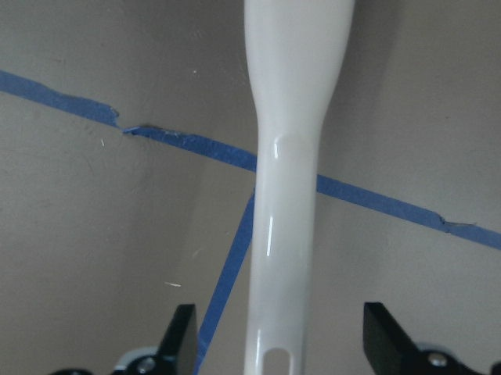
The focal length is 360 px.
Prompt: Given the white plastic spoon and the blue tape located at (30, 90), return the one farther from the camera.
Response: The blue tape.

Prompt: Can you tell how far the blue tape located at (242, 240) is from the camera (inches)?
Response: 8.4 in.

